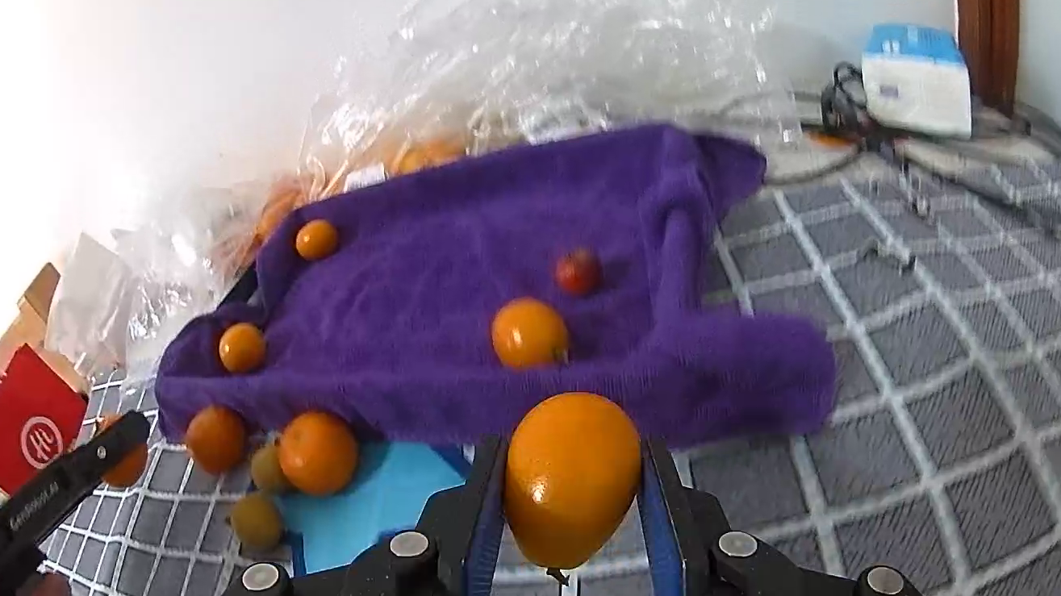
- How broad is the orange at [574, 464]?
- Approximately 0.029 metres.
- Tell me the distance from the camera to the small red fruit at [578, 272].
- Approximately 0.235 metres.
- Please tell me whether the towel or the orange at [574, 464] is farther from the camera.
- The towel.
